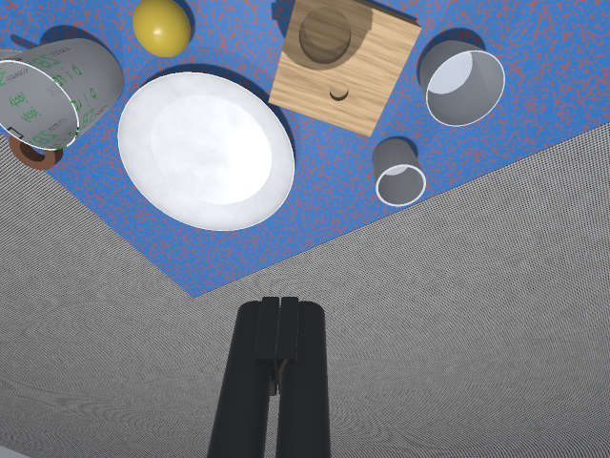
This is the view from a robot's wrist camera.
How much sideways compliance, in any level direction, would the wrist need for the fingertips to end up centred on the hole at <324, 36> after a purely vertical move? approx. 2.4 centimetres
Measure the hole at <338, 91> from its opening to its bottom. approx. 1.1 centimetres
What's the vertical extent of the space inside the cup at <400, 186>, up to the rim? approx. 6.6 centimetres
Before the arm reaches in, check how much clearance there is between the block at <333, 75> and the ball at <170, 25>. approx. 9.7 centimetres
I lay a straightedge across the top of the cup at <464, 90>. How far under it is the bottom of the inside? approx. 7.4 centimetres
